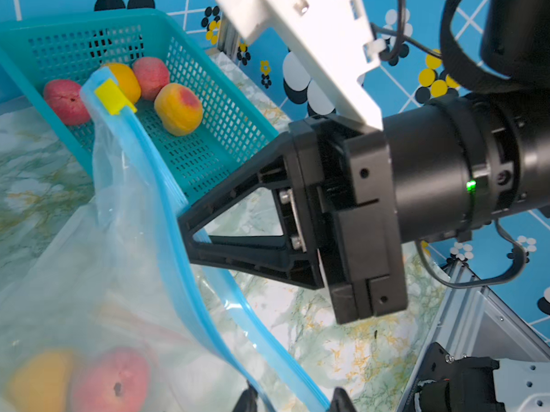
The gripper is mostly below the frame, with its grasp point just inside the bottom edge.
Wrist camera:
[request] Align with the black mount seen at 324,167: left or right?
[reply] right
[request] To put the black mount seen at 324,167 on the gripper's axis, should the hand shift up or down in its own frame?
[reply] up
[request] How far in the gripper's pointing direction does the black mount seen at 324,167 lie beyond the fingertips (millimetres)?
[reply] 57
